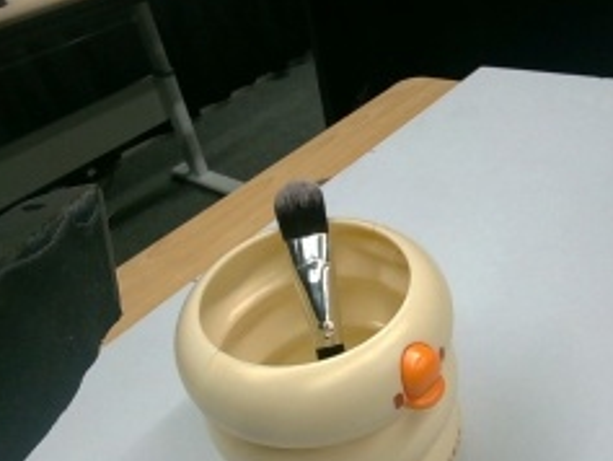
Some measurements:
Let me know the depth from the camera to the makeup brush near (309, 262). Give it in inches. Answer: around 8.9in
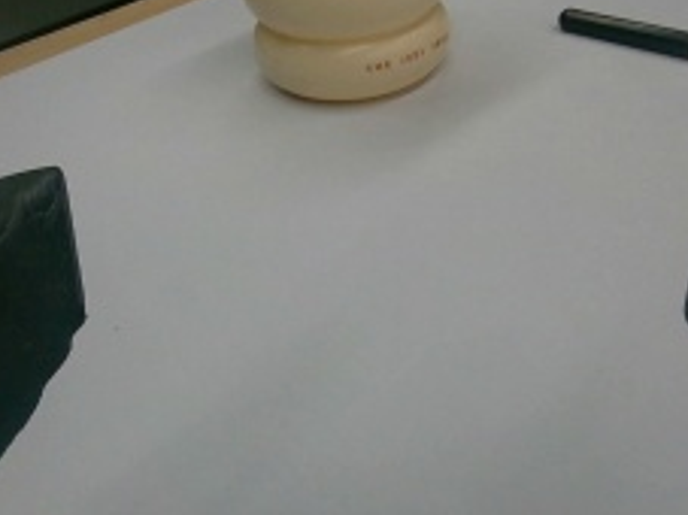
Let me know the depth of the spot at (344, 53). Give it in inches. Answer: around 11.9in
